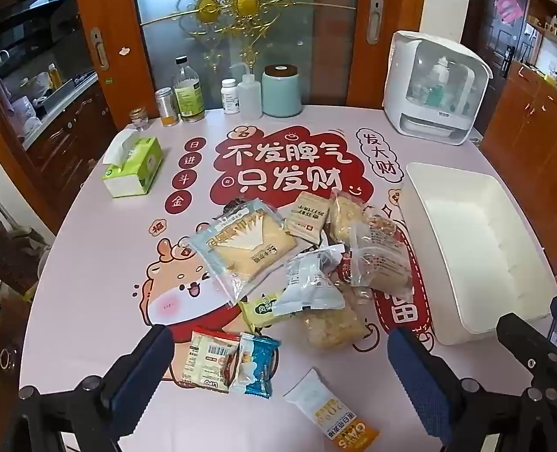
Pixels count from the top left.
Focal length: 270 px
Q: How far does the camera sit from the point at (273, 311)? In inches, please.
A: 13.2
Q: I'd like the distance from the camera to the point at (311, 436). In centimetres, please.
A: 24.9
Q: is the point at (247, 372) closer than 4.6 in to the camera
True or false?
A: False
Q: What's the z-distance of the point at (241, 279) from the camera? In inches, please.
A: 14.8
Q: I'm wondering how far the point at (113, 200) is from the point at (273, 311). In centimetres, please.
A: 44.3
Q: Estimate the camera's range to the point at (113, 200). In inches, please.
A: 20.3
